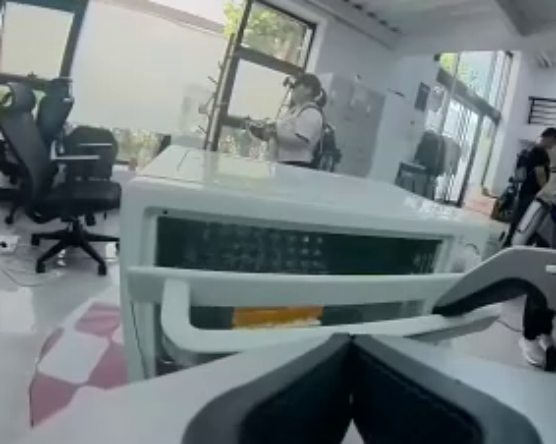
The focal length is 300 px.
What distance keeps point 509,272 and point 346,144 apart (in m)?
3.376

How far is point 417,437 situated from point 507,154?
607.8cm

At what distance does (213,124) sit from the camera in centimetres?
307.8

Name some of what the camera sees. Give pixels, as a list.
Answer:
- door handle [246,336]

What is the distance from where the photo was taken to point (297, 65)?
3337 millimetres

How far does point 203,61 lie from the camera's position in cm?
294.0

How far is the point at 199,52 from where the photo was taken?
9.480ft

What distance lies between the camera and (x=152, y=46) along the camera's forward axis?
8.830 ft

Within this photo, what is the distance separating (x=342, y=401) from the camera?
9.9 centimetres

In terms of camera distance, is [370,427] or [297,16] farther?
[297,16]

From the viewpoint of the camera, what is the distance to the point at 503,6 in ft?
5.712

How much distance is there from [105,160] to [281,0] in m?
2.513

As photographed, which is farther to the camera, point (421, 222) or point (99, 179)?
point (99, 179)

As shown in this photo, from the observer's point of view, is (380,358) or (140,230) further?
(140,230)

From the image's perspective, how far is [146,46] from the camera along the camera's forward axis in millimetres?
2669

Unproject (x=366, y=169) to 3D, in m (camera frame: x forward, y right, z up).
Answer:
(3.582, 1.106, 0.657)

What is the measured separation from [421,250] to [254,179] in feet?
0.747

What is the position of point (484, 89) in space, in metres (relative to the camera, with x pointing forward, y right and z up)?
(4.064, 3.562, 2.325)
